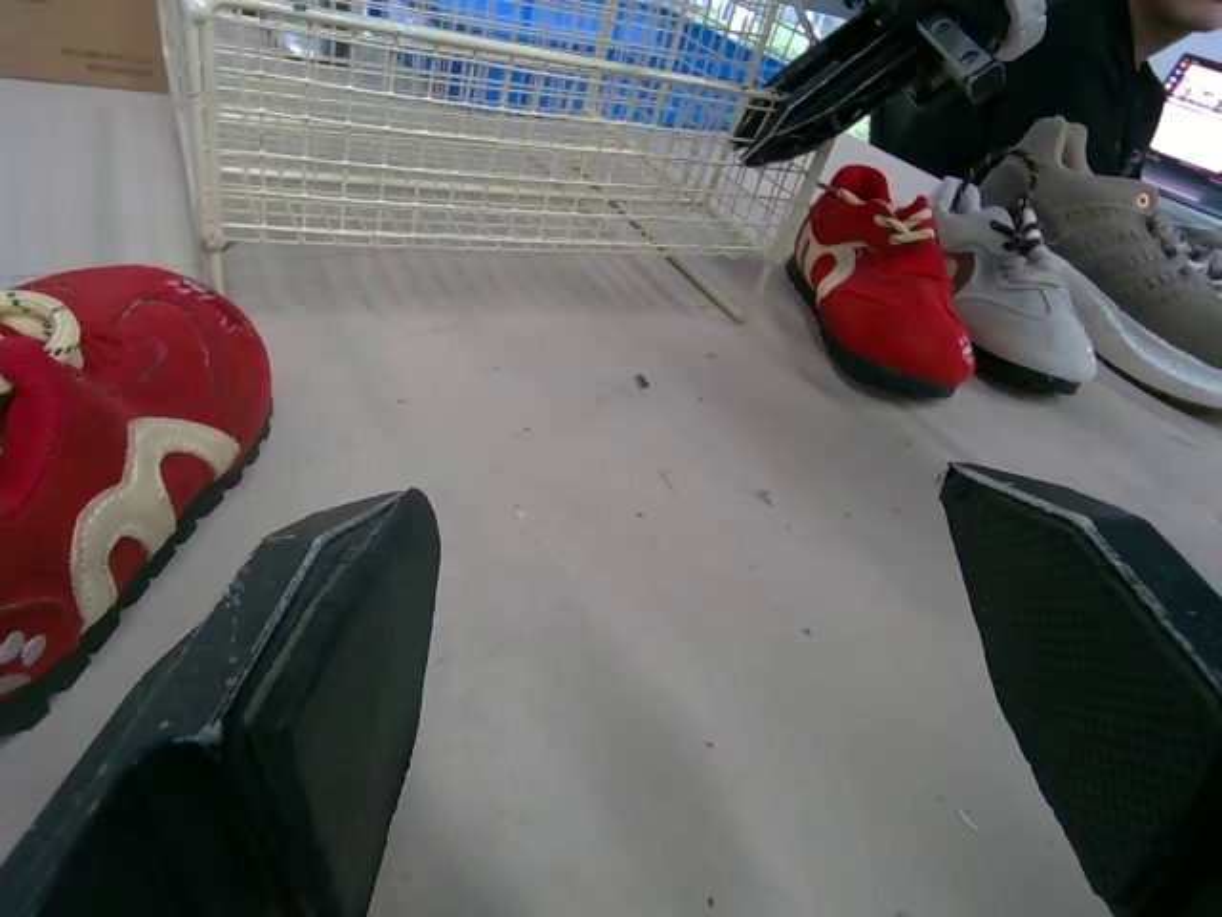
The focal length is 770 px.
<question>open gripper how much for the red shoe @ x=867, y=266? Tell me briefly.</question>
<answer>6.6 cm</answer>
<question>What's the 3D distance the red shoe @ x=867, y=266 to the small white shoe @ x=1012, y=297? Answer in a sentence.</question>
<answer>The distance is about 8.5 cm.</answer>
